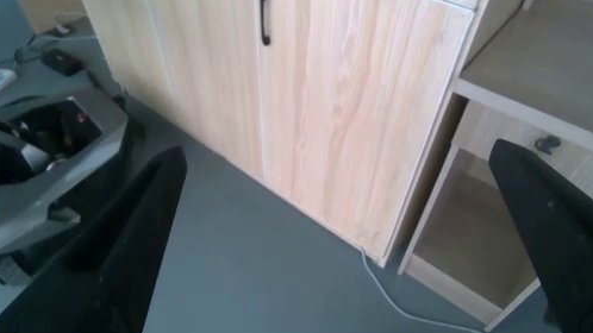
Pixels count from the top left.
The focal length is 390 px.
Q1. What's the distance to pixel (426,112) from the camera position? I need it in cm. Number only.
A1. 71.8

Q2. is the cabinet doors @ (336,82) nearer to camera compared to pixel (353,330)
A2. Yes.

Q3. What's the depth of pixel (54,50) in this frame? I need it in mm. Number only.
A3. 1620

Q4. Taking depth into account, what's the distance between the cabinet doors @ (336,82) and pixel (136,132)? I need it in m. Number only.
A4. 0.886

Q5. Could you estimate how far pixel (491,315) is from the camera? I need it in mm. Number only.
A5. 1002

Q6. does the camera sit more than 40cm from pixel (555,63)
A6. Yes.

